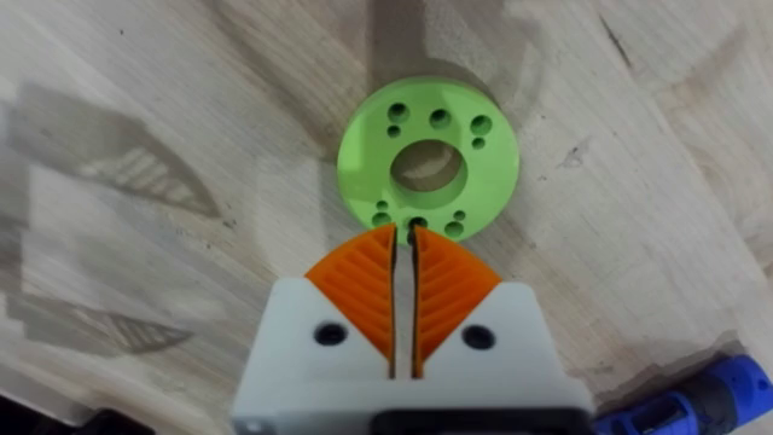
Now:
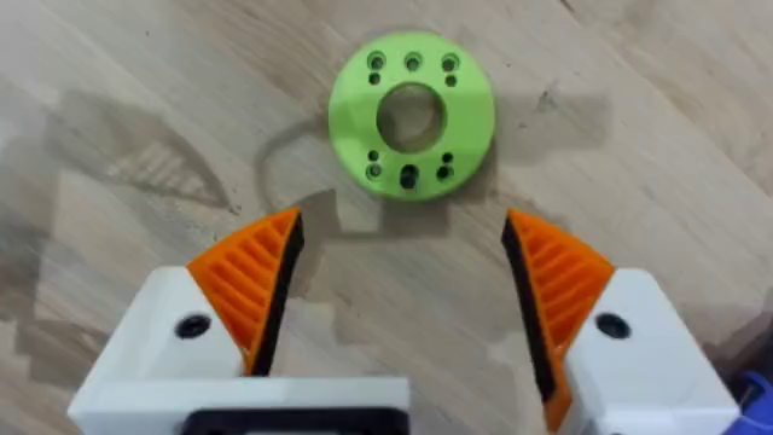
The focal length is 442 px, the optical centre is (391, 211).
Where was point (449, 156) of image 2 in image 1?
[462, 214]
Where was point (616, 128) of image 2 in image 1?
[636, 190]
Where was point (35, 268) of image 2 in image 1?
[17, 253]
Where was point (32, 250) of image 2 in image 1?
[11, 238]
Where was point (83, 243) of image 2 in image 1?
[67, 237]
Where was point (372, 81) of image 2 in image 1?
[391, 133]
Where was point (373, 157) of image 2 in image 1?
[382, 206]
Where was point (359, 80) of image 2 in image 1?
[376, 130]
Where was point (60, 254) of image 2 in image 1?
[44, 245]
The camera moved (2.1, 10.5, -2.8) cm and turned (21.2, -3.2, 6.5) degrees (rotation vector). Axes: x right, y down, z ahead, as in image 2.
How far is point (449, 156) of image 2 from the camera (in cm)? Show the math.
Same point in image 1: (462, 214)
Lens distortion: small
With the camera's turn undone = (462, 214) rotated by (-21.2, 3.2, -6.5) degrees = (504, 376)
Shift in y = 376 - 156 = 220 px
Pixels from centre = 376 - 211 = 165 px
Depth = (focal length · move down - pixels from centre · move ahead) / shift = (442 · 10.5 - 165 · (-2.8)) / 220 = (4641 - (-462)) / 220 = 5103 / 220 = 23.2 cm
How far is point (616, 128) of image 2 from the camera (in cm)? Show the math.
Same point in image 1: (636, 190)
Lens distortion: small
With the camera's turn undone = (636, 190) rotated by (-21.2, 3.2, -6.5) degrees = (686, 328)
Shift in y = 328 - 128 = 200 px
Pixels from centre = 328 - 211 = 117 px
Depth = (focal length · move down - pixels from centre · move ahead) / shift = (442 · 10.5 - 117 · (-2.8)) / 200 = (4641 - (-327.6)) / 200 = 4968.6 / 200 = 24.8 cm
